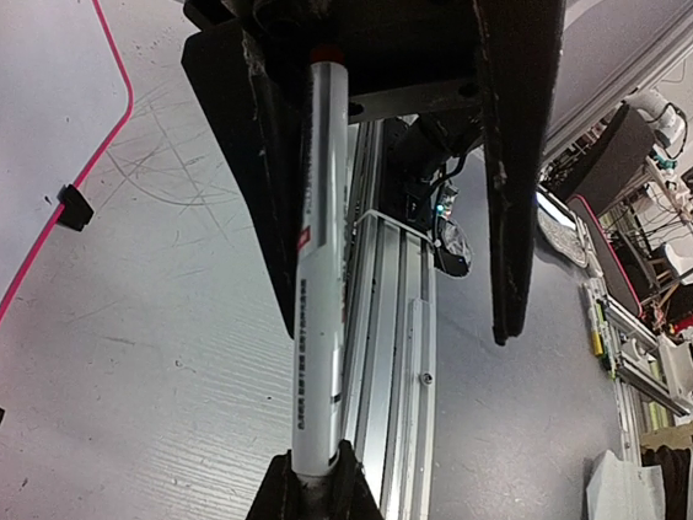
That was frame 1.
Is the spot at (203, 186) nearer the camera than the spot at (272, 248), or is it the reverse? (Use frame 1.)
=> The spot at (272, 248).
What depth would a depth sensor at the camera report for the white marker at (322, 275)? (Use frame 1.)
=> 8.4 centimetres.
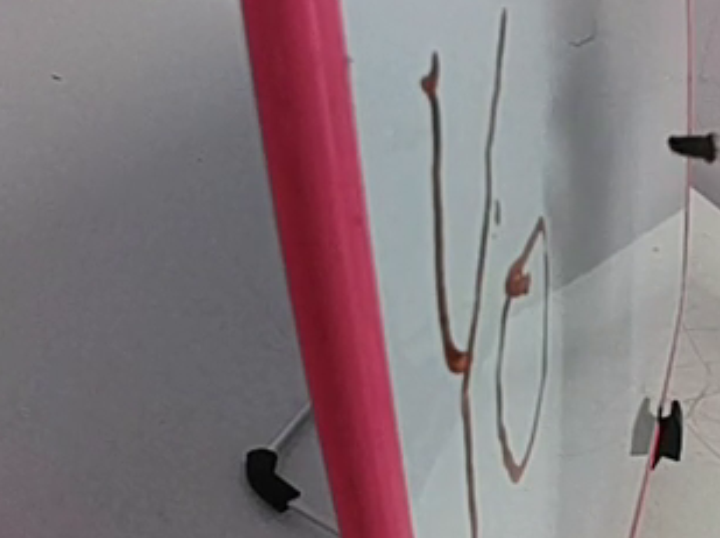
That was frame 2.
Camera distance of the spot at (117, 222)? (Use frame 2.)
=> 35.7 centimetres.
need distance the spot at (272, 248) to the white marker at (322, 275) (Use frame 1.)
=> 1.5 centimetres.
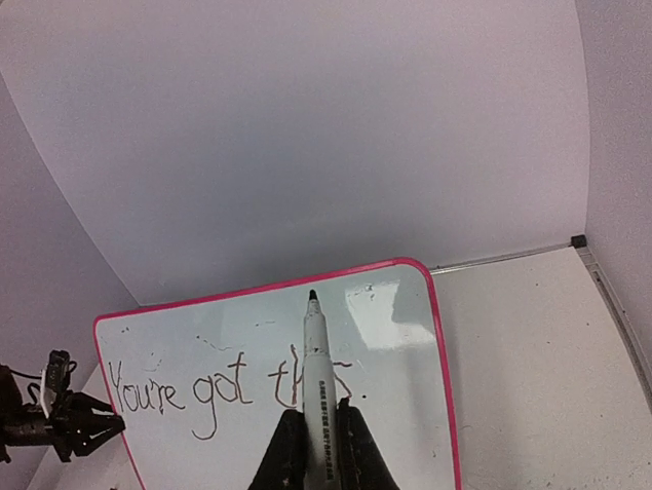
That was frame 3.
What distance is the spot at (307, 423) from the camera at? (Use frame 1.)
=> 7.8 centimetres.
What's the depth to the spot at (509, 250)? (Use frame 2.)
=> 11.6 centimetres.
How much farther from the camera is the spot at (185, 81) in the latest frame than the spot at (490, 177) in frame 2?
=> 42.5 centimetres.
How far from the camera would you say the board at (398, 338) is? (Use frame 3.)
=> 28.5 centimetres.
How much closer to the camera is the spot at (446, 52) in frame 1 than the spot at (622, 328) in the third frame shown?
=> 29.5 centimetres.
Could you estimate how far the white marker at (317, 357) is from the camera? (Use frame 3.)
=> 10.7 centimetres.
